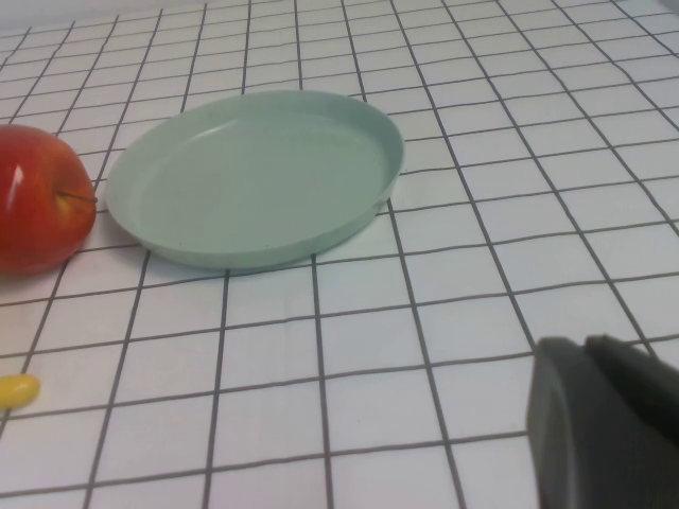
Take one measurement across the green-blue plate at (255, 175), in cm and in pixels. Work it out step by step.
Physical span ≈ 18.5 cm
Edges: (107, 203), (403, 161)
Span in pixels = sqrt((403 - 107)^2 + (203 - 161)^2) = 299 px
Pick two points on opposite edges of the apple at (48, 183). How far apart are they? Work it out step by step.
Physical span ≈ 7.6 cm
Edges: (48, 134), (48, 269)
Span in pixels = 269 - 134 = 135 px
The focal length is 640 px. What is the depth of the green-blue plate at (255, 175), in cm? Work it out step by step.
Distance = focal length * physical span / span in pixels = 640 * 18.5 / 299 = 39.6 cm
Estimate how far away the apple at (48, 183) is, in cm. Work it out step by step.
Distance = focal length * physical span / span in pixels = 640 * 7.6 / 135 = 36.0 cm
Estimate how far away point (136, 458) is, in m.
0.283
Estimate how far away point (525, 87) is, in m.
0.492
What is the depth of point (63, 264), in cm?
38.6
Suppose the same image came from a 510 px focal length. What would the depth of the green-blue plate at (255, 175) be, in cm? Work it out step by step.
Distance = focal length * physical span / span in pixels = 510 * 18.5 / 299 = 31.6 cm
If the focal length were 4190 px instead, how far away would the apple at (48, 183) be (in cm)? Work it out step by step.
Distance = focal length * physical span / span in pixels = 4190 * 7.6 / 135 = 235.9 cm
